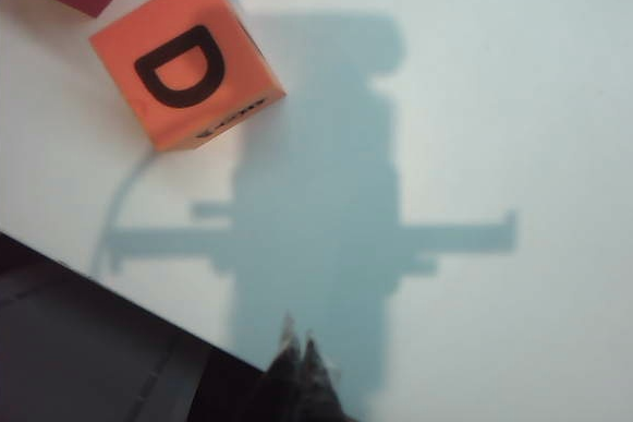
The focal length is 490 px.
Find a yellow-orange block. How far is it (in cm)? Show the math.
Location: (190, 70)
Endpoints: (128, 102), (245, 30)
Span in pixels = sqrt((245 - 128)^2 + (102 - 30)^2) = 137 px
Physical span ≈ 5.1 cm
Distance from the camera = focal length * physical span / span in pixels = 490 * 5.1 / 137 = 18.2 cm
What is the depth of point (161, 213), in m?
0.238
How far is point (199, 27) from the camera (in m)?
0.185
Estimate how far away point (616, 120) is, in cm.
24.5
